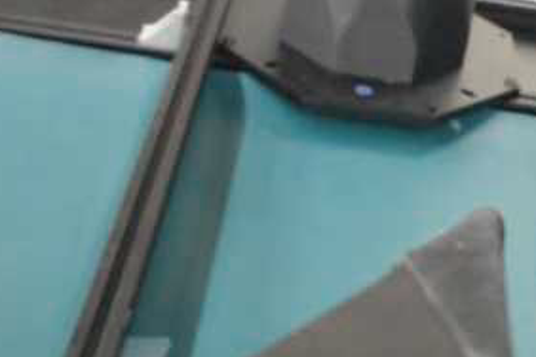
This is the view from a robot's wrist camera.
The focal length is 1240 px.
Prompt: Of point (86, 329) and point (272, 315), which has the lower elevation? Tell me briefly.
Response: Of point (86, 329) and point (272, 315), point (272, 315) is lower.

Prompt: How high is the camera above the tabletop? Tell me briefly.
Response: The lens's height over the tabletop is 14.9 inches.

